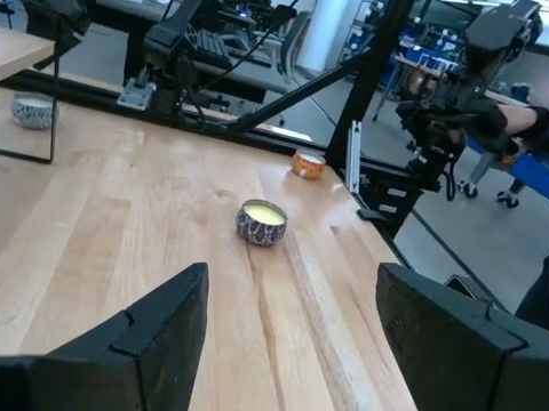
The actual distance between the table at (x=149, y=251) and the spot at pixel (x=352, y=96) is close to 528 mm.
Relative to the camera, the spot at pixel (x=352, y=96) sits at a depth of 739 mm.
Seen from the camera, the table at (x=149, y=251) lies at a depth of 379 mm.
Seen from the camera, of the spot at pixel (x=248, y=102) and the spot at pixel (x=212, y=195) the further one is the spot at pixel (x=248, y=102).
